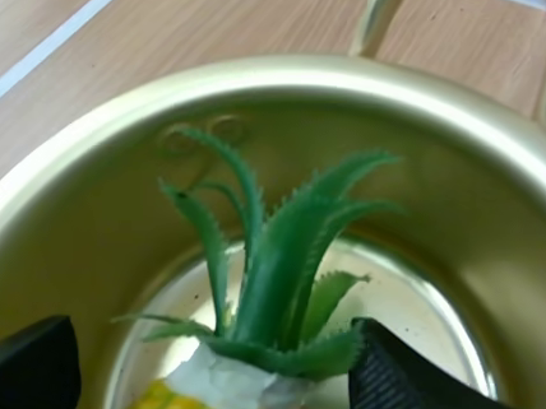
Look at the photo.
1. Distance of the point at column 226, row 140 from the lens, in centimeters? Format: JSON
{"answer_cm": 14.3}
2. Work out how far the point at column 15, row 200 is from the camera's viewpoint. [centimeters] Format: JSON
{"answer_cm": 12.4}
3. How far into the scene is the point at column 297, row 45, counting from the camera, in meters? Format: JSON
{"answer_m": 0.231}
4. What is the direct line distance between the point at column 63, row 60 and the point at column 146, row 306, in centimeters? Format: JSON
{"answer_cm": 15.0}
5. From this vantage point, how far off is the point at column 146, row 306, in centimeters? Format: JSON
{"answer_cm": 17.1}
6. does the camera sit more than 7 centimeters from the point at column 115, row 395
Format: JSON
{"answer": true}
